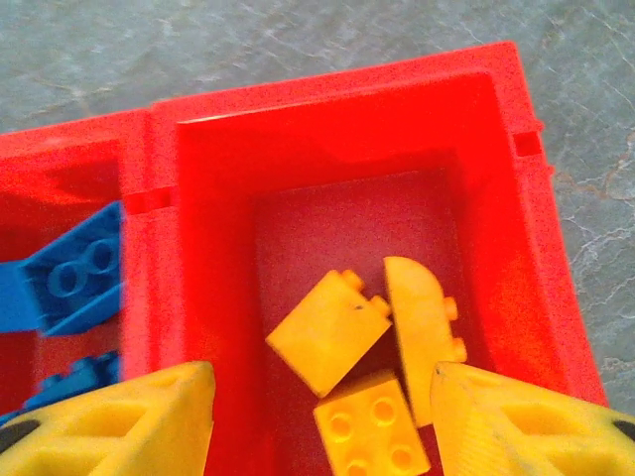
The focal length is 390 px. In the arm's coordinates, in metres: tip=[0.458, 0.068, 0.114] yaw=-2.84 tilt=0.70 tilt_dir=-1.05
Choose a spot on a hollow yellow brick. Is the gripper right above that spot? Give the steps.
Hollow yellow brick: pixel (369, 435)
Going straight down, the gripper lands at: (348, 360)
Offset right in the image ≈ 0.008 m
Offset up in the image ≈ -0.025 m
Image right, in the arm's axes = (cos(yaw), sin(yaw)) = (cos(-2.84), sin(-2.84)) = (-0.955, -0.297)
Image up, in the arm's axes = (-sin(yaw), cos(yaw)) = (0.297, -0.955)
Move = offset right × image right + offset up × image up = 0.008 × (-0.955, -0.297) + (-0.025) × (0.297, -0.955) = (-0.015, 0.021) m
New position = tip + move = (0.458, 0.068) + (-0.015, 0.021) = (0.443, 0.089) m
Length of the move = √((-0.015)² + 0.021²) = 0.026 m
Lined up (within 0.02 m)? 0.026 ≥ 0.02, so no
